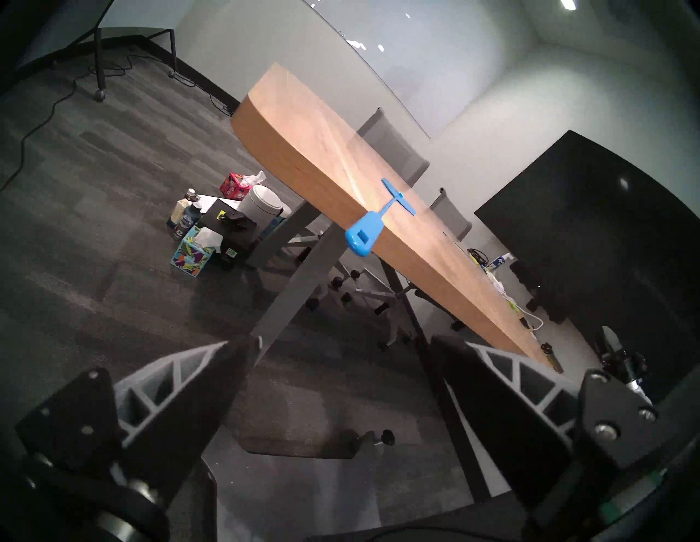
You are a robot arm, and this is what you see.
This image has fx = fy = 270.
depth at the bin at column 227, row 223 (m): 1.1
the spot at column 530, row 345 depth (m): 0.7
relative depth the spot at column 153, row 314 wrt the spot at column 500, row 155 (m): -1.4
